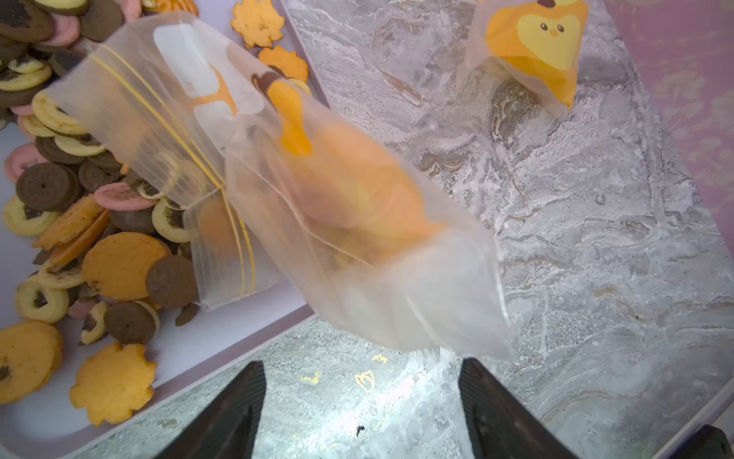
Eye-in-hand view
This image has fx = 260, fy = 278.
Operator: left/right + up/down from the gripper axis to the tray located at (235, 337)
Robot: The sideways and vertical offset from the gripper's axis to the tray located at (235, 337) is 9.4 centimetres left and 6.6 centimetres down.
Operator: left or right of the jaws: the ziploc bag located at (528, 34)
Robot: To grasp the ziploc bag located at (528, 34), the jaws have to slide right.
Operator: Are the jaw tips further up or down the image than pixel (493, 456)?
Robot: The jaw tips are further up in the image.
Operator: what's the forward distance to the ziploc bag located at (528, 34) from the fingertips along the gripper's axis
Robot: The along-axis distance from the fingertips to the ziploc bag located at (528, 34) works out to 21.7 centimetres.
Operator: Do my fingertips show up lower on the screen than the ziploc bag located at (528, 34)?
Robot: Yes.
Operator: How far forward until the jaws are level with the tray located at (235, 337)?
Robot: The forward distance from the fingertips along the gripper's pointing direction to the tray located at (235, 337) is 7.2 centimetres.
